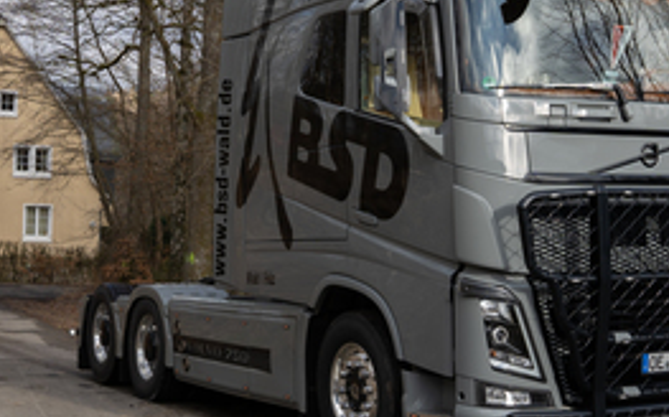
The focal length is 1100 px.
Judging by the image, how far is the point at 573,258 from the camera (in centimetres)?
628

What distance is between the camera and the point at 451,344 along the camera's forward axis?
6.36 m

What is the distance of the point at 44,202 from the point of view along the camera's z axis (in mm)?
46155

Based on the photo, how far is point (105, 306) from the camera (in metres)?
11.8

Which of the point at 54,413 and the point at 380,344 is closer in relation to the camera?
the point at 380,344

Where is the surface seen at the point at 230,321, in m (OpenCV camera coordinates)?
(-0.84, 0.91, 8.88)

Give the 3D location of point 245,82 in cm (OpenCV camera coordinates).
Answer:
(-74, -104, 901)

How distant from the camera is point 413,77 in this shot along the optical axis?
6.62m

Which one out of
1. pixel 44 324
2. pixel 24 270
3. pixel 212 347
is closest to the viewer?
pixel 212 347

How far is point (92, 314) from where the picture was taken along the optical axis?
1227 cm

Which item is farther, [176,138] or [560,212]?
[176,138]

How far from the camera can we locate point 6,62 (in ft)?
96.3

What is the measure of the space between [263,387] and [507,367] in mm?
2599

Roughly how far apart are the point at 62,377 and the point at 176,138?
14853 millimetres

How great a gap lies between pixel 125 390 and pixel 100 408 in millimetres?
1628

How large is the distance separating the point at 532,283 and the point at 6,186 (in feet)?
139

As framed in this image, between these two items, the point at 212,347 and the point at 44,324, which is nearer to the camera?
the point at 212,347

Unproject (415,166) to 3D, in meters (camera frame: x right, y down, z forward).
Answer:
(0.48, -0.25, 6.64)

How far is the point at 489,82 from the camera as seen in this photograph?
20.8 feet

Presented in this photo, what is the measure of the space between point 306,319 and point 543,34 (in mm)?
2633

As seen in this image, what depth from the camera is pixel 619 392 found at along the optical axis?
6.46 m

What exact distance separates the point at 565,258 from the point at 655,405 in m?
1.08

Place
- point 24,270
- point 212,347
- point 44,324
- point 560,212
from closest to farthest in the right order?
1. point 560,212
2. point 212,347
3. point 44,324
4. point 24,270
